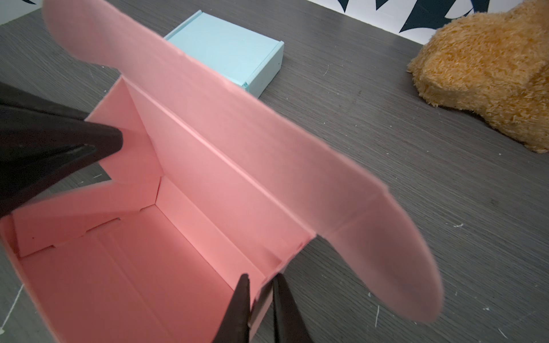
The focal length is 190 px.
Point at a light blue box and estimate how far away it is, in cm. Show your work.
Location: (237, 51)
Endpoints: (188, 18), (276, 73)
Size in the image = √((276 - 188)² + (73 - 18)²) = 104 px
Physical size ≈ 16.1 cm
Distance from the camera = focal length · physical size / size in the image = 190 · 16.1 / 104 = 29.4 cm
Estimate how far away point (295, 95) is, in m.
0.29
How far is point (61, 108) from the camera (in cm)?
10.9
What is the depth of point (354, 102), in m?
0.29
